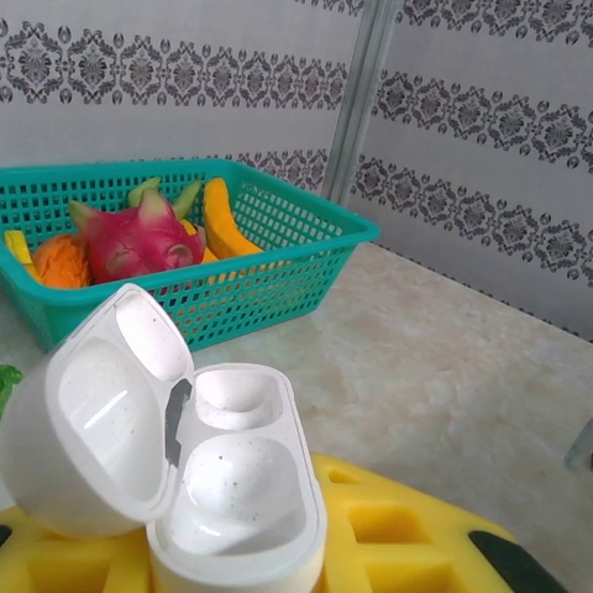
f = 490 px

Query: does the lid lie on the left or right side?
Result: left
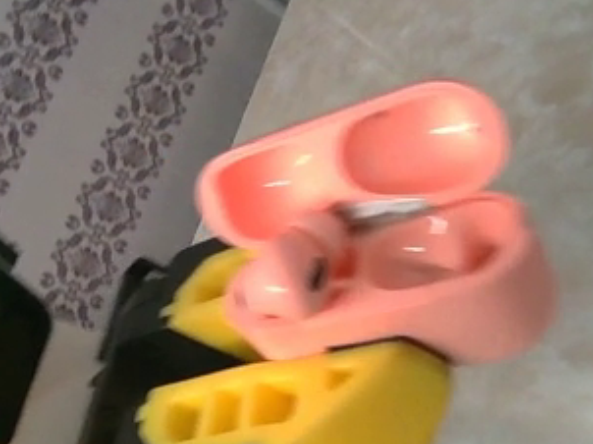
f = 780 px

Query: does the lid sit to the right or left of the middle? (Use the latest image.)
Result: right
